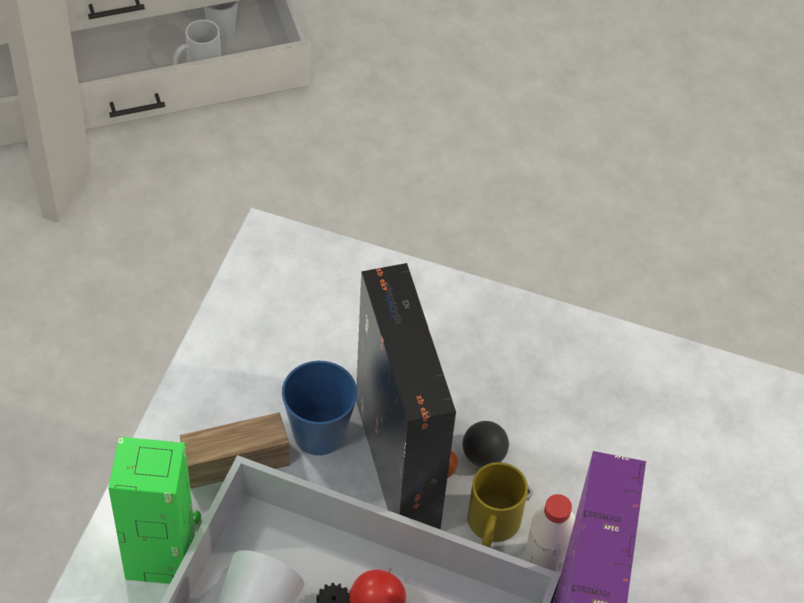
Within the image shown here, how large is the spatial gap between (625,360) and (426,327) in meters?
0.411

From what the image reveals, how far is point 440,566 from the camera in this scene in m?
2.036

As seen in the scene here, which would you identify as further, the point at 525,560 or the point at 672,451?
the point at 672,451

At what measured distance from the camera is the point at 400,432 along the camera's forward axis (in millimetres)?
1898

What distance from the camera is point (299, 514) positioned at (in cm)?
206.9

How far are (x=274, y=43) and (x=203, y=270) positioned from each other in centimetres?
59.6

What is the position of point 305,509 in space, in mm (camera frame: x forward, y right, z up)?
(2055, -115, -247)

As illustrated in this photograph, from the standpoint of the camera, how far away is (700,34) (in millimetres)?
3694

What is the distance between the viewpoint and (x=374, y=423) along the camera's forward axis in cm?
206.2

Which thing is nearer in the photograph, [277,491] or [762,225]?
[277,491]

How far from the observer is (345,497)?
200.4 centimetres

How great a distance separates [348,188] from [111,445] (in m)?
0.720

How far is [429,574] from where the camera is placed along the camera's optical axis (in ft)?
6.665

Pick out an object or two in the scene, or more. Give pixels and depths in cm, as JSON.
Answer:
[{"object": "mug", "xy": [497, 502], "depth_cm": 209.0}, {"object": "cup", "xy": [319, 403], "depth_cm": 214.2}]

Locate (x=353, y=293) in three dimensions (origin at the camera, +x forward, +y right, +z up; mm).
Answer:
(2268, -63, 11)

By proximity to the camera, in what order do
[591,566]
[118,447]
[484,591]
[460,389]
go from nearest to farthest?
[591,566]
[118,447]
[484,591]
[460,389]

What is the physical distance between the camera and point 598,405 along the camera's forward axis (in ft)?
7.162

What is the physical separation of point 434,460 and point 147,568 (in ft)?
1.175
